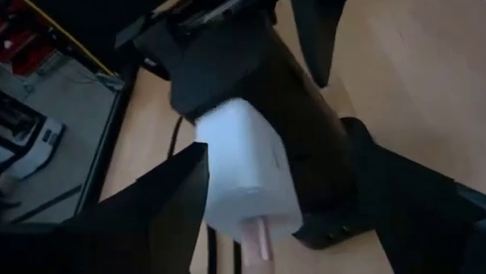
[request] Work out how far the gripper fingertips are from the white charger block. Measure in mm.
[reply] 14 mm
